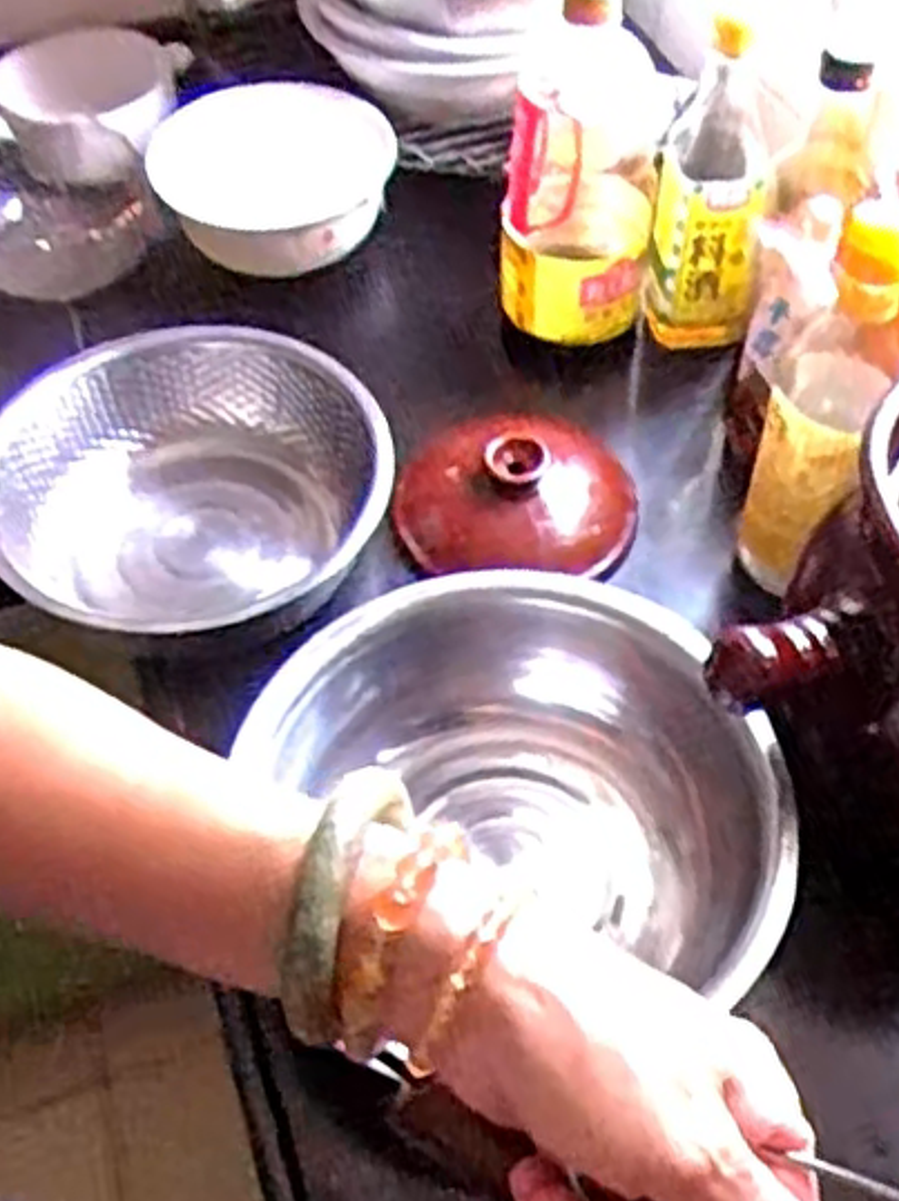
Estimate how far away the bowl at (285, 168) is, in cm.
90.6
